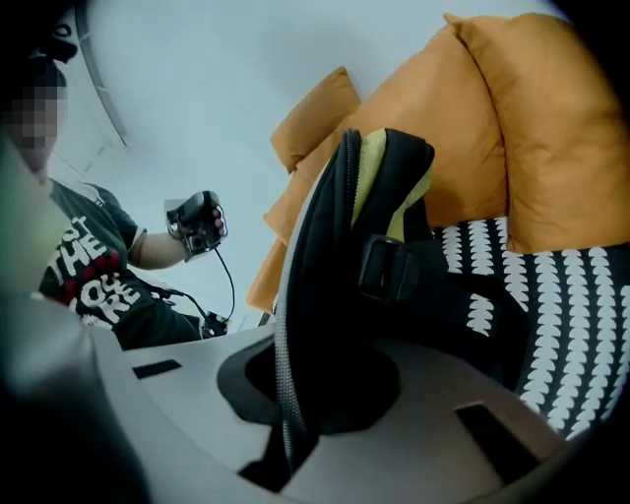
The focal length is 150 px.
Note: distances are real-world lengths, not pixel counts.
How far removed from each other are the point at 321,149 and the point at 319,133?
0.054m

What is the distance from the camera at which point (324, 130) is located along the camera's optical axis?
0.329 meters

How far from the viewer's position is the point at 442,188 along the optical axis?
0.711 feet

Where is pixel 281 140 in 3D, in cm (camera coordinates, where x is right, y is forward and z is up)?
(-11.5, 42.0, 35.8)

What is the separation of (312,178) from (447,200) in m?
0.337

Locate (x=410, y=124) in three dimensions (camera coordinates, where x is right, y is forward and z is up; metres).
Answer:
(0.159, 0.180, 0.208)

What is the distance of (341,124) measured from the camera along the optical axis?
27.3 centimetres

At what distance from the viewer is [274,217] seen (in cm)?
76.4

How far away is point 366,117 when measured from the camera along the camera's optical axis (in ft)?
0.728

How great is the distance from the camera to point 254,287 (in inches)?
32.66

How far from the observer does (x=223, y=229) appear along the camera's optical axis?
286 mm

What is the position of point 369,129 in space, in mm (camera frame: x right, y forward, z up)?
(102, 229, 227)

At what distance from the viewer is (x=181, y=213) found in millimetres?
227

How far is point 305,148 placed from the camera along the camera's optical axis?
39.1cm

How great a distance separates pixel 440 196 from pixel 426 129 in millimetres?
124

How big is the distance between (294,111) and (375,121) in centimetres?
28.4
